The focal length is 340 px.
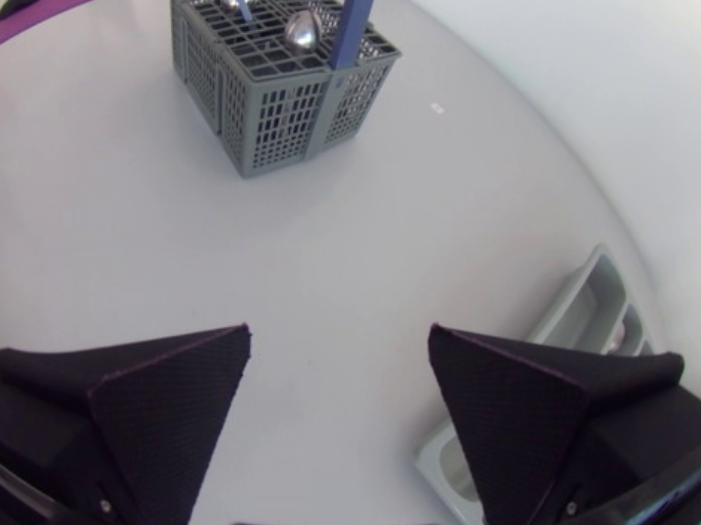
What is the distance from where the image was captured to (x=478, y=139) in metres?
0.431

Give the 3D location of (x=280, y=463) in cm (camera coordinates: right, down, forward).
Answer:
(-5.1, 15.2, 21.8)

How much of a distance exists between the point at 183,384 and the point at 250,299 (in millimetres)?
196

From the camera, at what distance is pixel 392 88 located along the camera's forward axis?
41.6cm

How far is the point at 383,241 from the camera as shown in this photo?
12.48 inches

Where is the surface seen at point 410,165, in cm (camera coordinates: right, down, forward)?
(6.7, -10.8, 36.6)

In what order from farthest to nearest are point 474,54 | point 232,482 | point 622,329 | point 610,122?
point 474,54 → point 610,122 → point 622,329 → point 232,482

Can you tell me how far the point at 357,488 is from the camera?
0.742ft

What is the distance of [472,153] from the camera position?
0.413 metres

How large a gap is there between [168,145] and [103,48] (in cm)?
24.4

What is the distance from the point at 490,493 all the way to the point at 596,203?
0.617 meters

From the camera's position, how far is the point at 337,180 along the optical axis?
0.328 meters

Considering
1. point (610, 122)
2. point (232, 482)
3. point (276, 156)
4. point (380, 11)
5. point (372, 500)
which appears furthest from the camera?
point (380, 11)

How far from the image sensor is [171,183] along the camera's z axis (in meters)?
0.273

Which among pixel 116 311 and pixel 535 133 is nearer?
pixel 116 311

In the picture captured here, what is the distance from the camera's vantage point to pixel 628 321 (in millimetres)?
341

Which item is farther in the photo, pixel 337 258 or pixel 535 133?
pixel 535 133

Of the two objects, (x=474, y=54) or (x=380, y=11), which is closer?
(x=380, y=11)

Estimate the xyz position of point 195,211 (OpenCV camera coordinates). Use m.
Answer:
(-0.135, -0.043, 0.271)

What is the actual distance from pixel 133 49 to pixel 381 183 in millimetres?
383

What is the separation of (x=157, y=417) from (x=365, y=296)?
239 millimetres

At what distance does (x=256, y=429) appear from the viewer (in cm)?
22.4

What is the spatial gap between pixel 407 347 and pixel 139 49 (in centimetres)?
48.8
